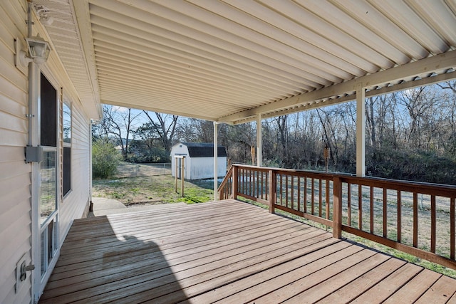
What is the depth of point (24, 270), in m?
1.430
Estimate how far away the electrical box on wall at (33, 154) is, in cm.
158.8
